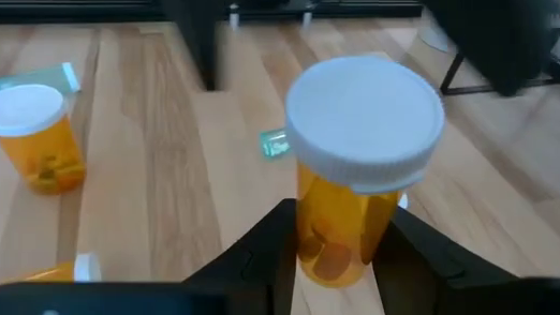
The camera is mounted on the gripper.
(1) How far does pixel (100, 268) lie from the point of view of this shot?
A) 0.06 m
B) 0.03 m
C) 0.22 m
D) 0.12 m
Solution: C) 0.22 m
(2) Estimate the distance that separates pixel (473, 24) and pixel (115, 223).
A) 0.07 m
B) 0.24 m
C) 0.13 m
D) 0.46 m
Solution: B) 0.24 m
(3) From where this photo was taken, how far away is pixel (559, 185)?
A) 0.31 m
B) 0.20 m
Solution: A) 0.31 m
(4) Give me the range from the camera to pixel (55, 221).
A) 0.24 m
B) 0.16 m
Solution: A) 0.24 m
